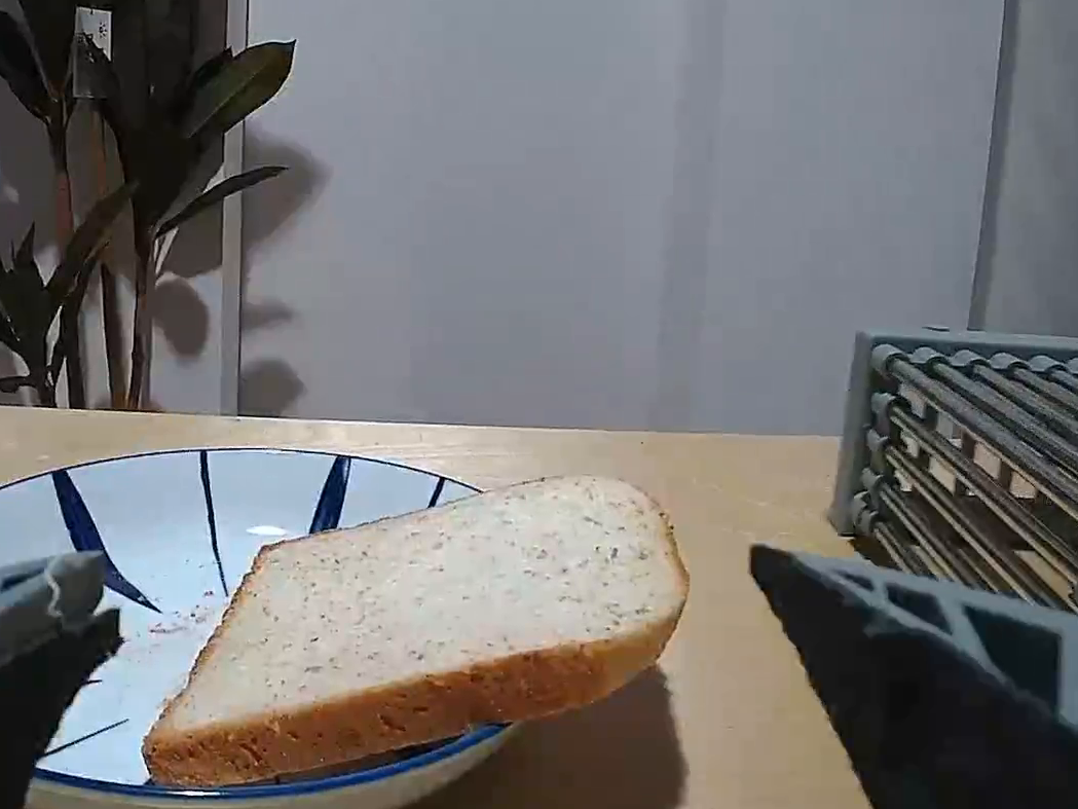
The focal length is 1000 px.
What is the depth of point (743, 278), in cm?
166.1
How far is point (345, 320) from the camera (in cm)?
183.1
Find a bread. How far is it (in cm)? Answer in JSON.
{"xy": [407, 630], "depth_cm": 24.9}
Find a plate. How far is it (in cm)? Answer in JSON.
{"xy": [179, 523], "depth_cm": 35.8}
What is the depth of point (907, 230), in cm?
166.2
